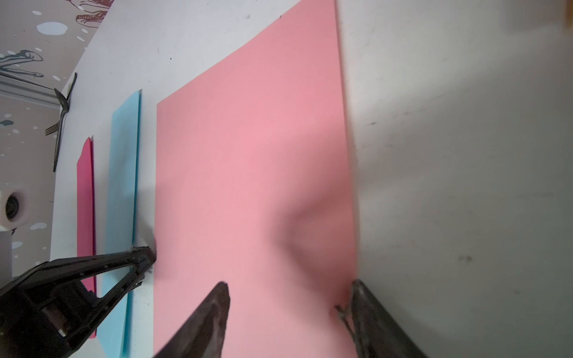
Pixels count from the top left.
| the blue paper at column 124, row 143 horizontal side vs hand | left |
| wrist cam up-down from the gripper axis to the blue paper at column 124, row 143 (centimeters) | up 0.4 |
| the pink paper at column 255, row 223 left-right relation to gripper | left |
